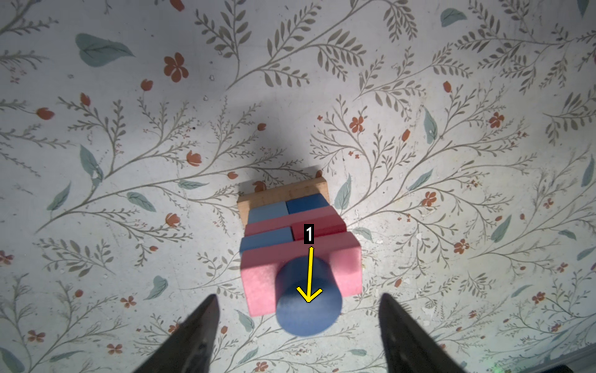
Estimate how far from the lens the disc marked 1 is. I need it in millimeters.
91

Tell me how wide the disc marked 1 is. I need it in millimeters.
29

